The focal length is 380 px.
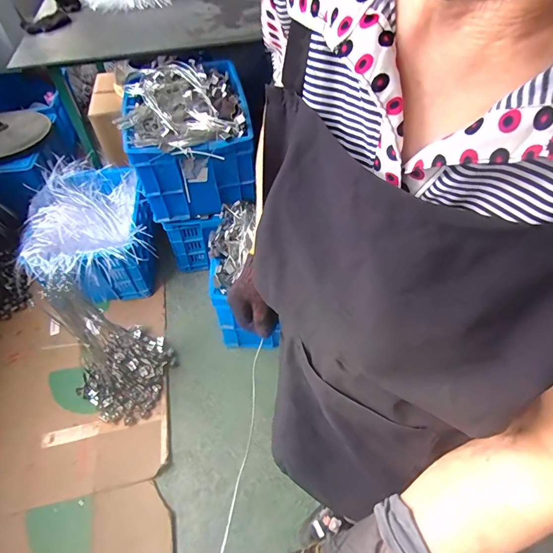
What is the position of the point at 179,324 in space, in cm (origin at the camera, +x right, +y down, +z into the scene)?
(-39.8, 19.7, 156.0)

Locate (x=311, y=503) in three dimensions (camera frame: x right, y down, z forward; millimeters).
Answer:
(107, 682, 1148)

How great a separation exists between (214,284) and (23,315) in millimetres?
974

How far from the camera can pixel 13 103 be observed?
2022 mm

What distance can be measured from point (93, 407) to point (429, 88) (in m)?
1.470

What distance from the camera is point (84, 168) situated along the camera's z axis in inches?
64.26

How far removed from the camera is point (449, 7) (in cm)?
16.7

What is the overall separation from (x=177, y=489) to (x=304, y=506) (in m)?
0.394

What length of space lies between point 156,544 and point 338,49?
1.313 metres

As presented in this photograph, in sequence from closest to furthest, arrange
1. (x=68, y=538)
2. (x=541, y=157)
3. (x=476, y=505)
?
(x=541, y=157) < (x=476, y=505) < (x=68, y=538)

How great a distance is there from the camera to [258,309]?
0.595 meters

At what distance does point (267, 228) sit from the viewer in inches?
12.56

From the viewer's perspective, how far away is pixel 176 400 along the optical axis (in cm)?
133.4

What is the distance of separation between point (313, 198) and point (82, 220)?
4.694ft

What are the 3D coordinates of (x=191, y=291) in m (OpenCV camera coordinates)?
(-0.370, 0.066, 1.659)

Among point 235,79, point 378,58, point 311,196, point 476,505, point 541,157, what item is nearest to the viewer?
point 541,157

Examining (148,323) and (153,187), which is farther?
(148,323)

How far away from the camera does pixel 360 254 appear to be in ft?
0.794

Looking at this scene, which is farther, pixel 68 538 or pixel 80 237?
pixel 80 237

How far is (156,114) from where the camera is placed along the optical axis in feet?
4.078

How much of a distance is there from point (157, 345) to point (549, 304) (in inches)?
56.05

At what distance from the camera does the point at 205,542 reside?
1.082 meters

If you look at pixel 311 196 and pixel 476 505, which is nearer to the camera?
pixel 311 196
